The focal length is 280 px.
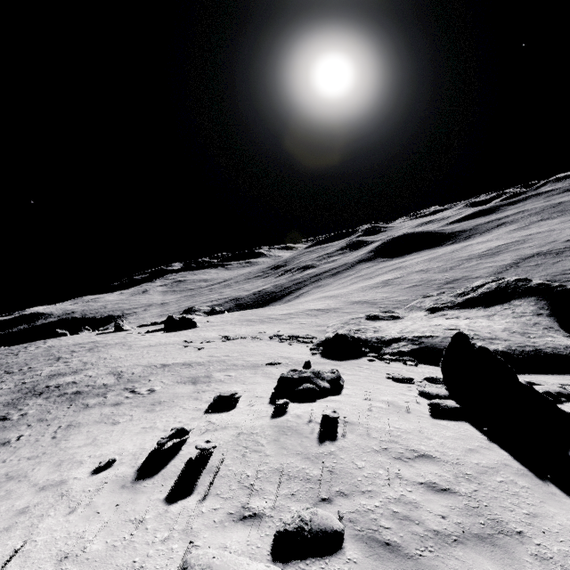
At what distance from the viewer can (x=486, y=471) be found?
6375 millimetres

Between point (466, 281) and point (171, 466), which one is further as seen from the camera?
point (466, 281)

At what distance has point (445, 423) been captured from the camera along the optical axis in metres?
8.70

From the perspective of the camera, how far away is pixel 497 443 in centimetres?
760

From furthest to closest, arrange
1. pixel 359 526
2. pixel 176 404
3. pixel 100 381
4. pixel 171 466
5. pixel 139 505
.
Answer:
1. pixel 100 381
2. pixel 176 404
3. pixel 171 466
4. pixel 139 505
5. pixel 359 526

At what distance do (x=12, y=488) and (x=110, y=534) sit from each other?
572 centimetres

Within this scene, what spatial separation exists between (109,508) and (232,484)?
8.29 ft

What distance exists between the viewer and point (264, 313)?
62188mm

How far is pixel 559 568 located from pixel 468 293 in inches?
1554

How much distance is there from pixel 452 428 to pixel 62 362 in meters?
36.4

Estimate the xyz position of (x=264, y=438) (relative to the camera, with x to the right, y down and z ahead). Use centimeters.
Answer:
(-58, 429, 796)

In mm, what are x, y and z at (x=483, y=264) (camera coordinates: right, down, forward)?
(45978, -4856, 66125)

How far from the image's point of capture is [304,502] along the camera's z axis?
18.4 ft

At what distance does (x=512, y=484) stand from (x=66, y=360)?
126 ft

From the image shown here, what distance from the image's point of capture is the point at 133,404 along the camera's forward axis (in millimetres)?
14750

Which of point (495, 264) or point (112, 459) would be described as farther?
point (495, 264)

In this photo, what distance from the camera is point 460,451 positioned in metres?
7.14

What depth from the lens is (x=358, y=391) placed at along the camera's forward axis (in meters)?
12.1

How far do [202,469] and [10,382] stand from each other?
101ft

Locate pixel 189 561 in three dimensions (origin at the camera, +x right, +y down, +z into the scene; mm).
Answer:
(-1325, 3826, 3943)

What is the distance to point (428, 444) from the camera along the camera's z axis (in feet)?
24.3

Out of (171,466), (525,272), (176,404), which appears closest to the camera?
(171,466)

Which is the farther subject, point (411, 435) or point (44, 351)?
point (44, 351)
